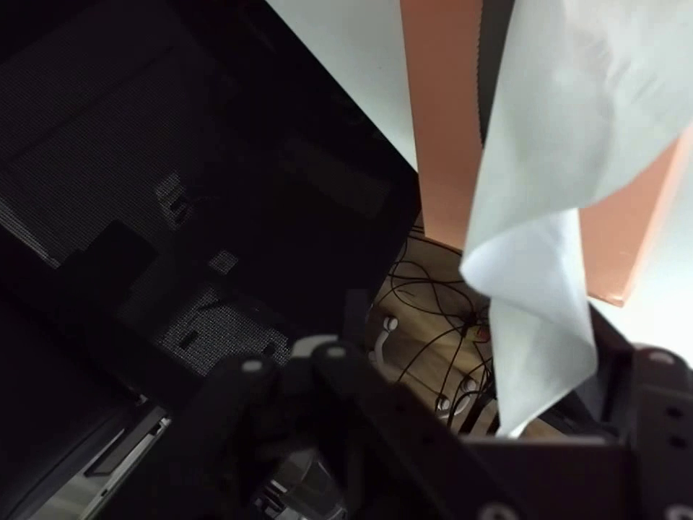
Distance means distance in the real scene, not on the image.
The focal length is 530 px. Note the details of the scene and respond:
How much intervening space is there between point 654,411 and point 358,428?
0.054 m

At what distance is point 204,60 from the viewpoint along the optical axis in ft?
1.801

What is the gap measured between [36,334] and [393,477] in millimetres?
476

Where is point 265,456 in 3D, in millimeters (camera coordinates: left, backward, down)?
(18, -116, 43)

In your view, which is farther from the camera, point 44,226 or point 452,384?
point 452,384

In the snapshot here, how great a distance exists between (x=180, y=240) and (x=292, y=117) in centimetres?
17.2

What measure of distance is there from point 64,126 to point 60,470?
0.319m

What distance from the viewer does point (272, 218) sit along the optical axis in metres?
0.563

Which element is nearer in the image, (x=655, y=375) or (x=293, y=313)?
(x=655, y=375)

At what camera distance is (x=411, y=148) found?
452 millimetres

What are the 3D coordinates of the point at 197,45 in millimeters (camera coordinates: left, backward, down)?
(151, -547, -218)

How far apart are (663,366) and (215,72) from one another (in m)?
0.526

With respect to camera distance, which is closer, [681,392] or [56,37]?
[681,392]

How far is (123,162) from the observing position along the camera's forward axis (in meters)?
0.542

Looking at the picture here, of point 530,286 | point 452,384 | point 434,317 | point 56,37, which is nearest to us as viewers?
point 530,286

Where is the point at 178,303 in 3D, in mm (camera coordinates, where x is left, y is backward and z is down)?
(170, -546, 45)

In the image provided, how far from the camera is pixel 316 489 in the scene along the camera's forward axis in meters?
3.232

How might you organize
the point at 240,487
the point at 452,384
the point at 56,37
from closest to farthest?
1. the point at 240,487
2. the point at 56,37
3. the point at 452,384

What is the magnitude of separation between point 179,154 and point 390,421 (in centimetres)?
51.4

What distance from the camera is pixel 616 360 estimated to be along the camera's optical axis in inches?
5.01

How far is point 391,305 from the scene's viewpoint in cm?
219.3

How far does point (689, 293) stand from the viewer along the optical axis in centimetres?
39.6

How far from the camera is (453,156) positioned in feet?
0.822
